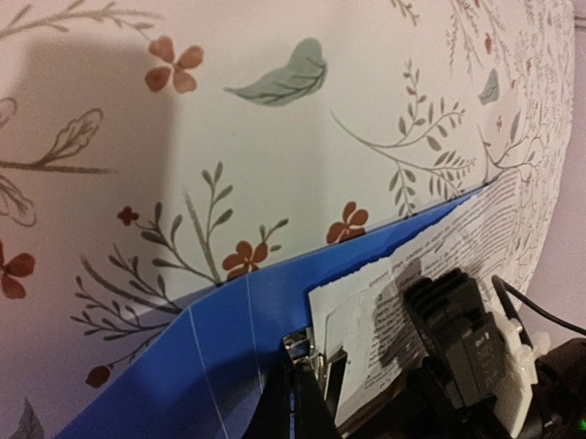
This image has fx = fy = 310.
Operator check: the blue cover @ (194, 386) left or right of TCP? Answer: left
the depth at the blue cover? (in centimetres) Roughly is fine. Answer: 8
